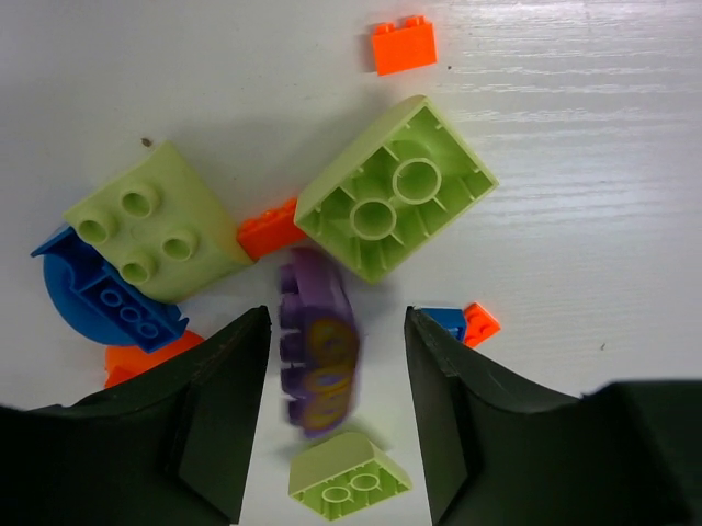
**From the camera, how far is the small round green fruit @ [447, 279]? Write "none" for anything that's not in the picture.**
none

**need distance point [416, 191] to point [344, 89]**
Around 1.4 inches

**At which pixel can you see the purple brick, and how far away, in inches? Write "none" for anything that's not in the picture.**
[319, 374], 5.0 inches

**Camera distance of point [329, 35]?**
Around 4.5 inches

